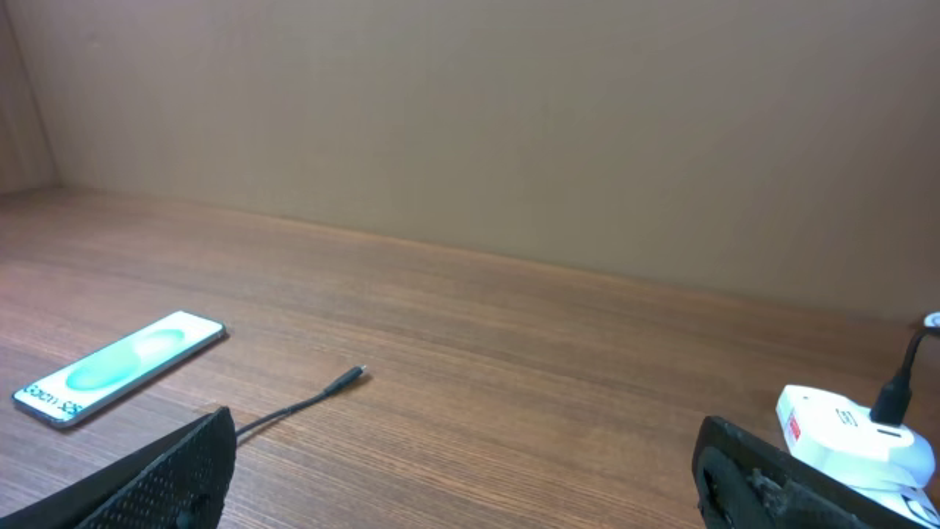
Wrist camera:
From the tips of the fingers, how far is it to the phone @ [66, 396]? Answer in cm. Round it. Tell me briefly. The gap is 40 cm.
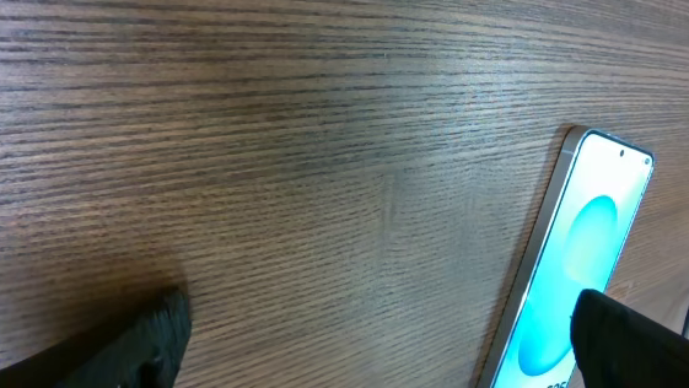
From the tips of the fingers, how far is it to the phone @ [603, 167]? Answer in cm. Round it. Tell me briefly. The gap is 13 cm.
